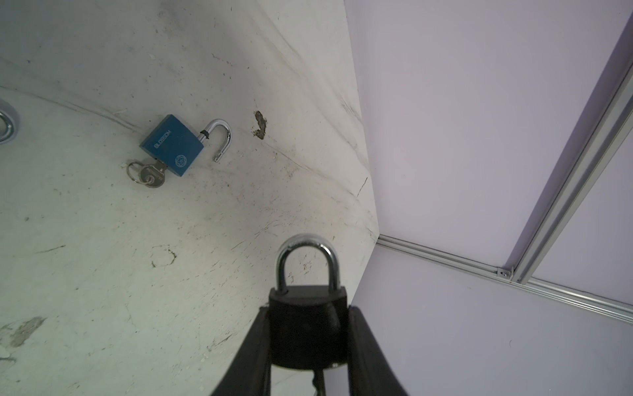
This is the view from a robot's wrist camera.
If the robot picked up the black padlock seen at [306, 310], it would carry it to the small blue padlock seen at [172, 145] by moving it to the left in the frame.
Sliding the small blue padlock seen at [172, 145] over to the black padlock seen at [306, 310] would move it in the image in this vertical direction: down.
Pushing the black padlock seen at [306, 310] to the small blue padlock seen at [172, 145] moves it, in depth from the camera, farther
